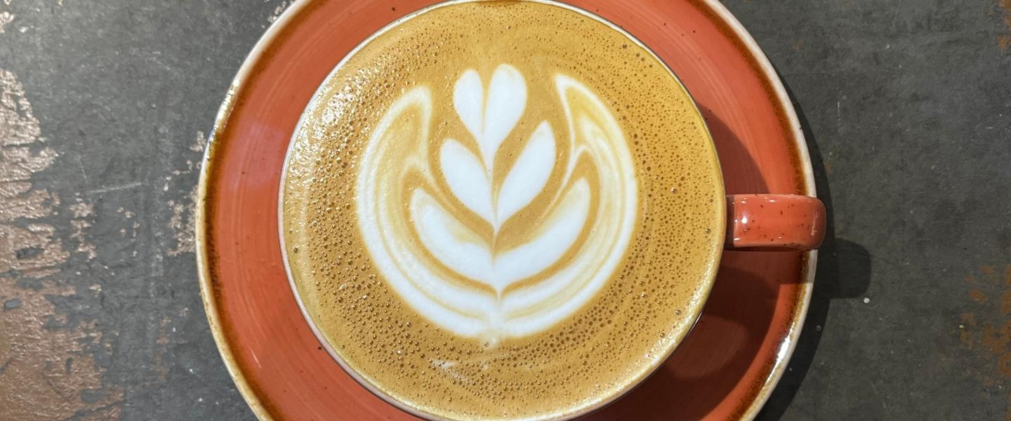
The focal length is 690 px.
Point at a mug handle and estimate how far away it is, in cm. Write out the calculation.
Location: (774, 222)
Opposite edges: (727, 222), (824, 222)
Size in the image = 824 - 727 = 97 px
Real size ~ 2.2 cm
Distance = focal length * real size / size in the image = 690 * 2.2 / 97 = 15.6 cm
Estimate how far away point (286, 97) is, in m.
0.185
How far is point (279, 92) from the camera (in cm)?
18.5
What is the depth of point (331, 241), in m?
0.159
